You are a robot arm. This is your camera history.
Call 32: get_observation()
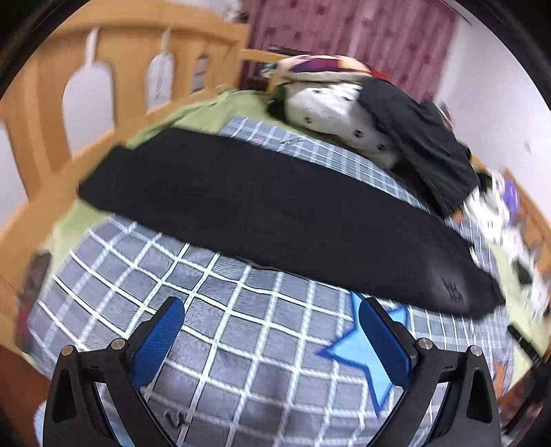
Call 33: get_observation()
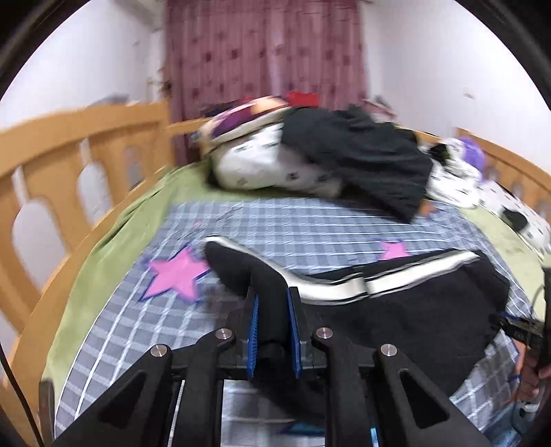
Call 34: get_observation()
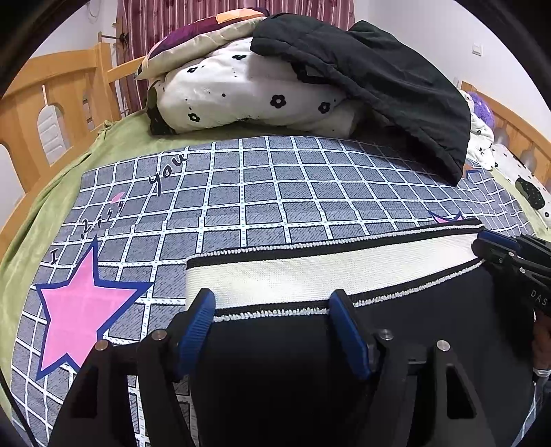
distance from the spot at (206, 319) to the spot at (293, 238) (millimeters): 122
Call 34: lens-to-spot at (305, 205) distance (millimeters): 231
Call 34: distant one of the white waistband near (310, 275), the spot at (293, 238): spot at (293, 238)
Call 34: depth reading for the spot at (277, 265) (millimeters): 122
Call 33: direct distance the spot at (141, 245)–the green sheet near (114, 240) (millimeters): 116
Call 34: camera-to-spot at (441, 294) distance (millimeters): 106
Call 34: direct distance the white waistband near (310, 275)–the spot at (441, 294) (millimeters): 95
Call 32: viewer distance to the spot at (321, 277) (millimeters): 257
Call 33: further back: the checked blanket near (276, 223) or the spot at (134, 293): checked blanket near (276, 223)
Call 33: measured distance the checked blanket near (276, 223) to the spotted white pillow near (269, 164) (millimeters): 194
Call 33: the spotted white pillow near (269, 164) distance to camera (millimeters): 599
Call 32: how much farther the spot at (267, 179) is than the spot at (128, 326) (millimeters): 207
